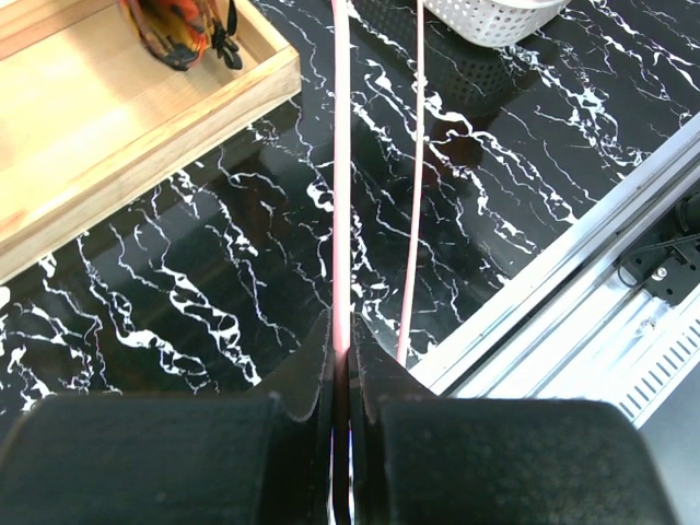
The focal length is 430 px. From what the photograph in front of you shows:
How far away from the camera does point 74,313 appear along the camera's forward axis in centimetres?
38.0

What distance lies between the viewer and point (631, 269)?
425 mm

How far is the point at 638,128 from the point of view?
1.586ft

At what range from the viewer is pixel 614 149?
0.472m

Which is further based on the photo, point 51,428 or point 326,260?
point 326,260

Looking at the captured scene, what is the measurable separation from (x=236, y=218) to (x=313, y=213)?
7.5 cm

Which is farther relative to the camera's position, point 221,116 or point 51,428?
point 221,116

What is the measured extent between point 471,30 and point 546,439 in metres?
0.534

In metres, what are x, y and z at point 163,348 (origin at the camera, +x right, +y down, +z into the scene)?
(-0.167, 0.073, 0.376)

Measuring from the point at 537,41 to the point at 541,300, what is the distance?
32.4 cm

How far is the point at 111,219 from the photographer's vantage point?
1.342 feet

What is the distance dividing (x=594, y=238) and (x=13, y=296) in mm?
562

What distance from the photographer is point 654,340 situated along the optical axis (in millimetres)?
407

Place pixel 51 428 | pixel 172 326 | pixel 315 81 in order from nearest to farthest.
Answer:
pixel 51 428 → pixel 172 326 → pixel 315 81

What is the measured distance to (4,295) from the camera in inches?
14.98

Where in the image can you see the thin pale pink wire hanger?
(341, 164)

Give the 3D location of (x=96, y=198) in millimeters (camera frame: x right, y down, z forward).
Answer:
(-230, -61, 382)

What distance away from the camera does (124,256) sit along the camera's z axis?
1.308ft
